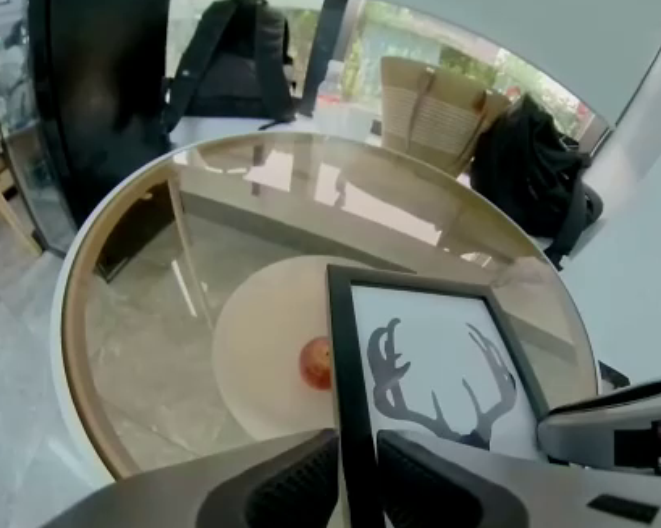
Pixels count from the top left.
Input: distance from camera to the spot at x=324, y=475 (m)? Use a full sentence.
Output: Seen from the camera, the spot at x=324, y=475 lies at a depth of 0.070m.
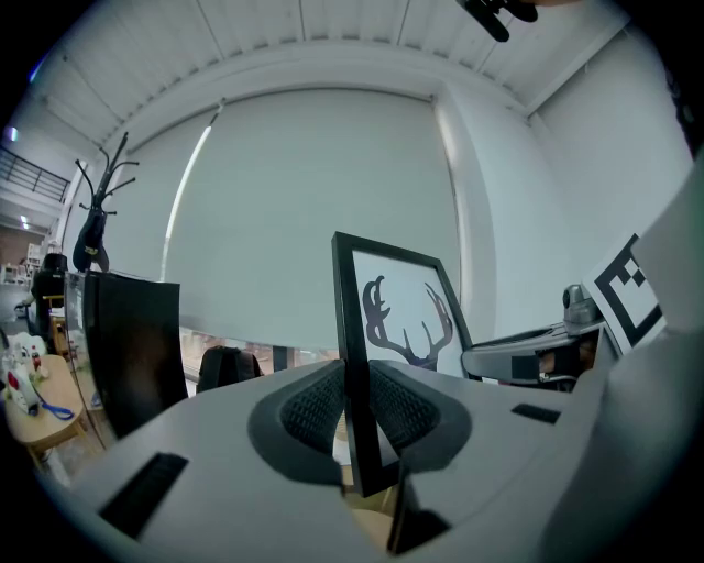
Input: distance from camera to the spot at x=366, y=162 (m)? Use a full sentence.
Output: Seen from the camera, the spot at x=366, y=162 lies at a depth of 0.800m.
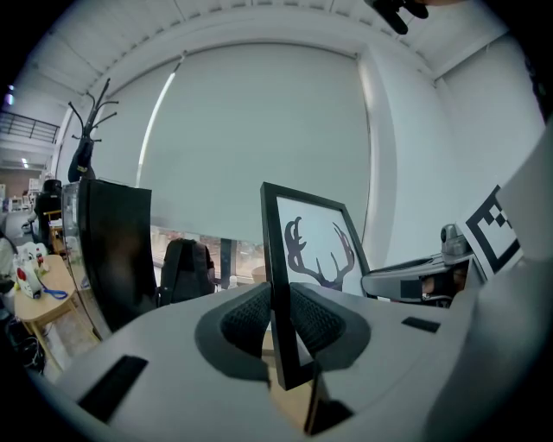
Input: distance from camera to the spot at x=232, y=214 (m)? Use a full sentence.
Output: Seen from the camera, the spot at x=232, y=214 lies at a depth of 0.734m.
